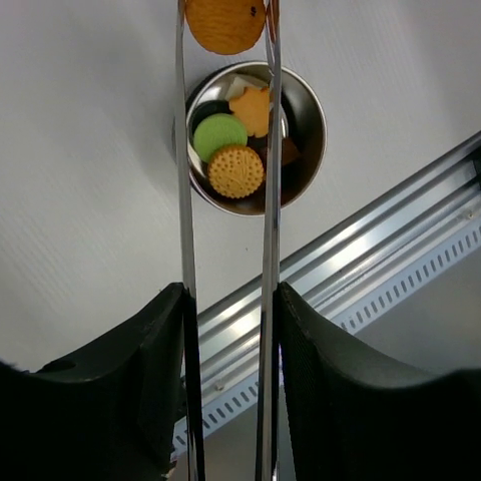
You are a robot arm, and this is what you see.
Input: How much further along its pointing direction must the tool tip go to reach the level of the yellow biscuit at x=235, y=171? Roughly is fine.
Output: 18 cm.
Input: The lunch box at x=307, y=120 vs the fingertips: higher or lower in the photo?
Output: Higher.
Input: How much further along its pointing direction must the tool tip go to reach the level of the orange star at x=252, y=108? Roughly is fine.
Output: 21 cm.
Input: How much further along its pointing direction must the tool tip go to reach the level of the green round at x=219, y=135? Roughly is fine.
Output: 19 cm.
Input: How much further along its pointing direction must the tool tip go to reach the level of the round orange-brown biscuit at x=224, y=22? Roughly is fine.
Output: 10 cm.
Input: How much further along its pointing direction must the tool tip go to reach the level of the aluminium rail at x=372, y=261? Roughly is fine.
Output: 19 cm.
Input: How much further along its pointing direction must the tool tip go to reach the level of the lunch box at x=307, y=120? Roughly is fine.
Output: 21 cm.
